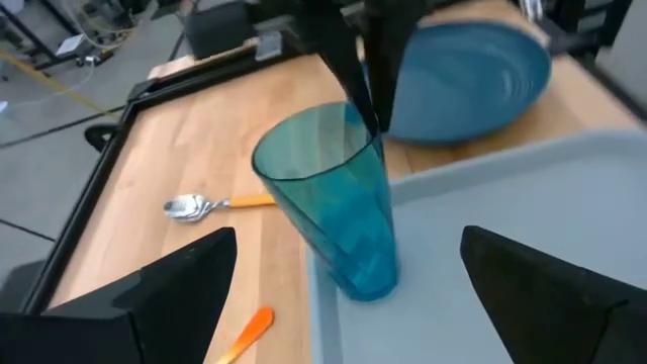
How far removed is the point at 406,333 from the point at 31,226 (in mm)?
2690

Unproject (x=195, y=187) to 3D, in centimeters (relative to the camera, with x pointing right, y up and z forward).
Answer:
(-19.1, -0.3, 47.7)

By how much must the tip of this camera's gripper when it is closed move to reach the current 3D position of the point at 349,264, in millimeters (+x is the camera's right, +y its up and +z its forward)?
(7, -41, 141)

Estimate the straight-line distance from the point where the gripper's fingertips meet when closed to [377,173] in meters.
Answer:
0.11

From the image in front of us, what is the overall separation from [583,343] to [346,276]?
21.0 centimetres

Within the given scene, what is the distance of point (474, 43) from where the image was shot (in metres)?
0.45

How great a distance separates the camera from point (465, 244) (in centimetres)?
10.8

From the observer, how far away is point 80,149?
2.53 meters

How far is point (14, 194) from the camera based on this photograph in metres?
2.42

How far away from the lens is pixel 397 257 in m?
0.29

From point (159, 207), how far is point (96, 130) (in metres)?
0.28

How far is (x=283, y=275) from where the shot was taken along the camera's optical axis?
34.6cm

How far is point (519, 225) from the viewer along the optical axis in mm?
298

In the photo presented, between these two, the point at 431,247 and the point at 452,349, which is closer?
the point at 452,349

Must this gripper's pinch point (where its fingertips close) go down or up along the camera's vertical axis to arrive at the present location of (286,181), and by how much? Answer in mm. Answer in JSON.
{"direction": "up", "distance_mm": 21}

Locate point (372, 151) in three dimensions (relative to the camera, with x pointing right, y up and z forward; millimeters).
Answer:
(28, 21, 202)

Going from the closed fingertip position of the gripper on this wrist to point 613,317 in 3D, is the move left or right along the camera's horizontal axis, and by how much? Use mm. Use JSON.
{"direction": "right", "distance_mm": 41}

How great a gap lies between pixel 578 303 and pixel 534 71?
39.5cm

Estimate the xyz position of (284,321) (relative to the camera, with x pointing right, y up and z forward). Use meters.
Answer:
(-0.040, -0.131, 0.316)

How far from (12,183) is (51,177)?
0.41m

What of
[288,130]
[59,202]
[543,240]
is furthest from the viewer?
[59,202]

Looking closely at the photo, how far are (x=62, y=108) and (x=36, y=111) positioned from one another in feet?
1.33

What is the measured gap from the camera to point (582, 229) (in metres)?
0.28

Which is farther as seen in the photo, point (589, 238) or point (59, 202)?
point (59, 202)

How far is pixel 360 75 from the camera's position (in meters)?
0.19

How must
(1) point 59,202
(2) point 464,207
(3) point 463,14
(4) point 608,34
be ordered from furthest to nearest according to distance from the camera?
(1) point 59,202, (3) point 463,14, (4) point 608,34, (2) point 464,207

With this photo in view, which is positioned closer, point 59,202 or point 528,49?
point 528,49
